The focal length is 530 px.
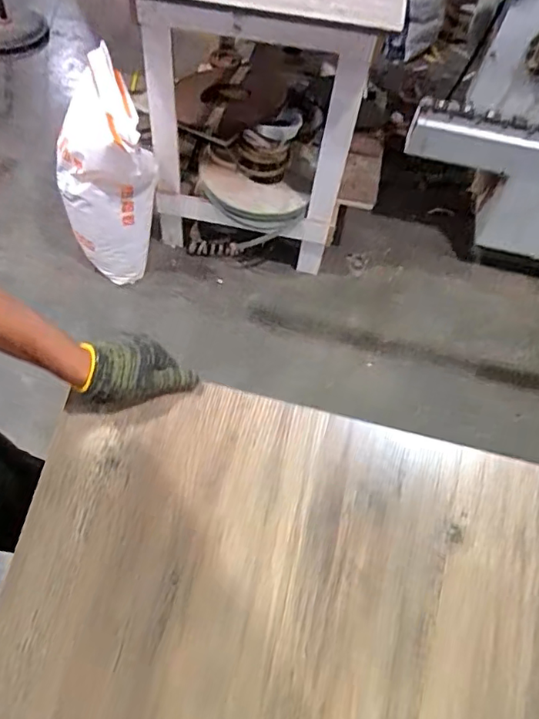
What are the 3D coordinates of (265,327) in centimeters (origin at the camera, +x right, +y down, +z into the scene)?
(-1.9, -10.3, 184.8)

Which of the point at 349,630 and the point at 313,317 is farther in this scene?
the point at 313,317

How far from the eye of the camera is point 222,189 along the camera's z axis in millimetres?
1790

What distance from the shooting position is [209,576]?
609 mm

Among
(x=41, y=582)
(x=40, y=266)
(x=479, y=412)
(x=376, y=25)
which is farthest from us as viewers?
(x=40, y=266)

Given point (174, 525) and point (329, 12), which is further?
point (329, 12)

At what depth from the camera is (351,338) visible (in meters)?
1.85

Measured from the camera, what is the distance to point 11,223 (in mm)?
1963

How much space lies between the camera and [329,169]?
165.1 centimetres

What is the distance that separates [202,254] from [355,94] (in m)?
0.77

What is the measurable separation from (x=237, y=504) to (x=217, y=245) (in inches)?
57.38

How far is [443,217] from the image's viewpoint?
223.7 centimetres

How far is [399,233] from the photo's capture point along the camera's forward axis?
2132 mm

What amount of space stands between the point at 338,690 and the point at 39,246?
6.029 ft

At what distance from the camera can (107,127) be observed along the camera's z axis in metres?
1.52

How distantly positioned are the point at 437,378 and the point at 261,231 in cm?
76.2

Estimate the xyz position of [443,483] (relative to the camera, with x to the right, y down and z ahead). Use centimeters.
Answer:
(21.0, 15.3, 65.1)

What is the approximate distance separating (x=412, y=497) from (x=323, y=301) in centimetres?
132.6

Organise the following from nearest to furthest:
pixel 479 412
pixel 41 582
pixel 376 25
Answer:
pixel 41 582 < pixel 376 25 < pixel 479 412

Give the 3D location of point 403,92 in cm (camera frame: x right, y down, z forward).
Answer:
(57.1, -114.1, 244.8)

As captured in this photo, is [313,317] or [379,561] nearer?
[379,561]

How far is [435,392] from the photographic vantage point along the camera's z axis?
1756 mm

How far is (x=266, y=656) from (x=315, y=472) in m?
0.22
